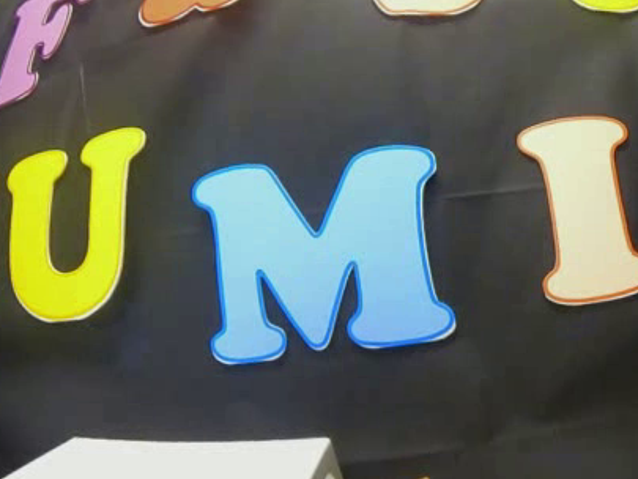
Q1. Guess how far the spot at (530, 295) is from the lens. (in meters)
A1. The depth is 0.638 m.

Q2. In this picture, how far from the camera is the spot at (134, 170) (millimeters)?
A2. It's about 742 mm away.

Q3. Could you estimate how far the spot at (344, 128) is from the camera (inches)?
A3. The camera is 28.4 in from the spot at (344, 128).

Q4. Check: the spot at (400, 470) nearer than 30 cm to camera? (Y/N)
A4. N

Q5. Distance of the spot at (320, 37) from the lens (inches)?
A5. I'd estimate 29.5 in.

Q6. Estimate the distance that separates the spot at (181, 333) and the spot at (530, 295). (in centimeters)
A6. roughly 50.6 cm

